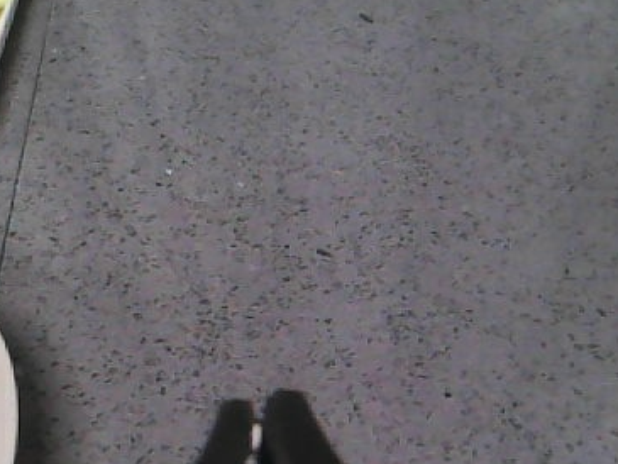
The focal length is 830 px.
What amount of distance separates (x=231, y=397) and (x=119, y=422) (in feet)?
0.122

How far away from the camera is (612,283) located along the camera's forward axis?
12.41 inches

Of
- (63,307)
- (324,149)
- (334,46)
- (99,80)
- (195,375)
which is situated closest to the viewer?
(195,375)

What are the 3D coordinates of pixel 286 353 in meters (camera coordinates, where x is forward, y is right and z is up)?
(0.288, -0.008, -0.042)

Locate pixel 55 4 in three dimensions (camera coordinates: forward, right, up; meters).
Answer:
(0.459, -0.142, 0.127)

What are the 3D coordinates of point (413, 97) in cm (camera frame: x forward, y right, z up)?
(40.1, 5.0, 6.4)

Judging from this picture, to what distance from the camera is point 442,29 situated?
444mm

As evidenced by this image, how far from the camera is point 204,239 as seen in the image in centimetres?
32.8

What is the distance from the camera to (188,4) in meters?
0.463

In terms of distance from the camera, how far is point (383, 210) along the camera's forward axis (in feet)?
1.121

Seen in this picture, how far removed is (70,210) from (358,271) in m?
0.121

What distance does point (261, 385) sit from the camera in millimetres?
278

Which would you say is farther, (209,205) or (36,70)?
(36,70)

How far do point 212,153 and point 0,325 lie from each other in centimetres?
12.0

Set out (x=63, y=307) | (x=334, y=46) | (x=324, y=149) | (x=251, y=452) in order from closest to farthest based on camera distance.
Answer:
(x=251, y=452), (x=63, y=307), (x=324, y=149), (x=334, y=46)

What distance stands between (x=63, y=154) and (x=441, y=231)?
0.549 feet

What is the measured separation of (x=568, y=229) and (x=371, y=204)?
0.077 meters

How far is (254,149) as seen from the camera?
370mm

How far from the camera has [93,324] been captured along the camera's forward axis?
0.296 m

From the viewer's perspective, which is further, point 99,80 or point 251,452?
point 99,80

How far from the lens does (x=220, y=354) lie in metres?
0.287

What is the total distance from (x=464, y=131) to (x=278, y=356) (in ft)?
0.499

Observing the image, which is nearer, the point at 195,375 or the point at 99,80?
the point at 195,375
